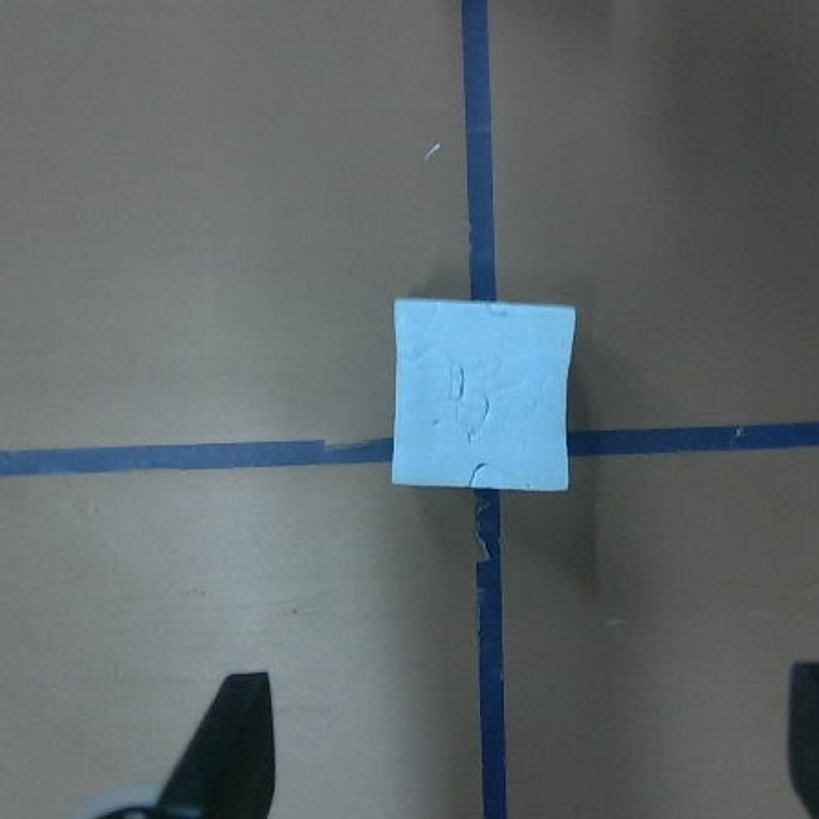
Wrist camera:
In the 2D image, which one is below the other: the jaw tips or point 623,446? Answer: the jaw tips
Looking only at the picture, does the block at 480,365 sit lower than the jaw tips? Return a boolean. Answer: false
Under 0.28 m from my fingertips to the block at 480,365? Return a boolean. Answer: true
